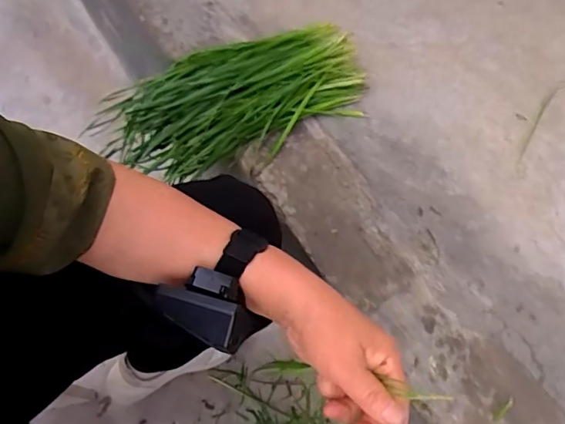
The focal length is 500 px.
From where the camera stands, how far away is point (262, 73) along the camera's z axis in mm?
624

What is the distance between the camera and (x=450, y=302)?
0.527m

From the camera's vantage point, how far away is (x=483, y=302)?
0.529 metres

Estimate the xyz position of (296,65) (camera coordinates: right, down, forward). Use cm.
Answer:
(1.8, -18.7, 63.5)

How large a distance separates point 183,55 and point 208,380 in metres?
0.509

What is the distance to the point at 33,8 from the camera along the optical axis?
1353mm

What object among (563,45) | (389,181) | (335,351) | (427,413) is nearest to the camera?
(335,351)

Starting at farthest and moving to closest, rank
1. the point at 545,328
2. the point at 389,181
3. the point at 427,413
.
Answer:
the point at 389,181
the point at 545,328
the point at 427,413

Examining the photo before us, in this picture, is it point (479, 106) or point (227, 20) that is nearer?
point (479, 106)

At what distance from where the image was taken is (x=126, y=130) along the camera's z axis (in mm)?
642

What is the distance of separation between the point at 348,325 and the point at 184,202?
0.161 meters

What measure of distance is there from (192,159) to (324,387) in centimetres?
34.7

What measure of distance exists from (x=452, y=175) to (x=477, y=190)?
0.033 m

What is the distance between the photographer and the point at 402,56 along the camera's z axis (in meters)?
0.730

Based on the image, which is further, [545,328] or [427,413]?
[545,328]

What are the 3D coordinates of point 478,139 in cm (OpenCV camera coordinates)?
(25.4, -9.4, 64.4)

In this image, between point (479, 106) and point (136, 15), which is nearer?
point (479, 106)

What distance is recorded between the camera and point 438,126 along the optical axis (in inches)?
25.54

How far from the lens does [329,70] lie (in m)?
0.650

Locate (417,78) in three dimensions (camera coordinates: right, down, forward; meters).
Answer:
(0.191, -0.190, 0.706)

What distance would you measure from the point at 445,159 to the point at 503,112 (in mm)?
126

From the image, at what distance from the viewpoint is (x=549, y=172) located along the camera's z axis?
2.046 ft

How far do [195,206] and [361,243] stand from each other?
0.758ft
